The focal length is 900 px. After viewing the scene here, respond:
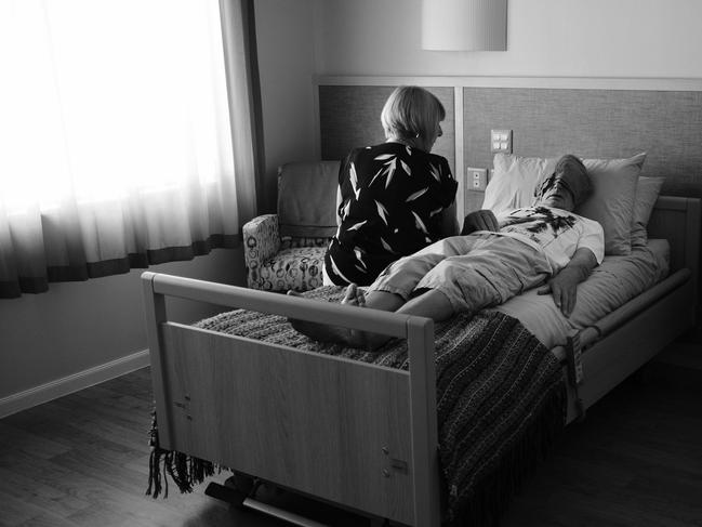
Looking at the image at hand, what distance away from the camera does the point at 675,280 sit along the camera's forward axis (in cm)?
343

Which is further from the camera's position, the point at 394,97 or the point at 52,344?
the point at 52,344

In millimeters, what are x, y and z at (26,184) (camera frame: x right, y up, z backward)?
(-1224, 298, -3400)

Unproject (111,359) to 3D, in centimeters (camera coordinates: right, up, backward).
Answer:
(-103, -41, -388)

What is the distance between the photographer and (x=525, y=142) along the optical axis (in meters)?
3.96

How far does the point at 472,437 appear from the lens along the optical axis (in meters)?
2.21

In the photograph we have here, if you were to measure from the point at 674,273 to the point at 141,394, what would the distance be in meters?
2.19

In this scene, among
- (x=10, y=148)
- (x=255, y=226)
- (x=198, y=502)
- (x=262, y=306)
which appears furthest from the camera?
(x=255, y=226)

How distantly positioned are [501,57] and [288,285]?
138 cm

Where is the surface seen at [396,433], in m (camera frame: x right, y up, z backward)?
(0.11, -0.40, -2.12)

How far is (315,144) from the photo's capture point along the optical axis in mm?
4777

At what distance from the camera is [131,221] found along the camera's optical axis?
3.81m

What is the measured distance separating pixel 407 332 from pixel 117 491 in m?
1.30

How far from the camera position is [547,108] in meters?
3.87

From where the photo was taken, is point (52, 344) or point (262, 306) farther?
point (52, 344)

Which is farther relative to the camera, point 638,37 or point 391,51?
point 391,51

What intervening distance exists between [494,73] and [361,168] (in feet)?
4.48

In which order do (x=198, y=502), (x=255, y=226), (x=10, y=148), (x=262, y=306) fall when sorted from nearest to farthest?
(x=262, y=306), (x=198, y=502), (x=10, y=148), (x=255, y=226)

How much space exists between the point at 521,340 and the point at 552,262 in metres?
0.56

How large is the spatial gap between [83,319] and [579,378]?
208 cm

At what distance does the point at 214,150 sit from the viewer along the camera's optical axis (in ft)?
13.6

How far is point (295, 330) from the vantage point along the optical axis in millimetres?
2459

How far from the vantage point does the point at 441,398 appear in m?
2.20
